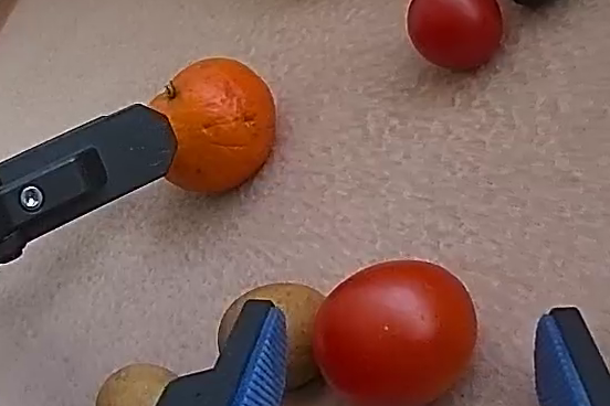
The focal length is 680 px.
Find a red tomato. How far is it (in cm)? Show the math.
Pixel: (396, 331)
Opposite edges: (322, 375), (470, 295)
Size in the image = sqrt((470 - 322)**2 + (375 - 295)**2) = 168 px
Physical size ~ 3.3 cm
Distance from the camera = focal length * physical size / size in the image = 680 * 3.3 / 168 = 13.4 cm
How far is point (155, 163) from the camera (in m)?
0.16
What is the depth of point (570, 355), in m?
0.10
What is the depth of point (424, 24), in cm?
17.2
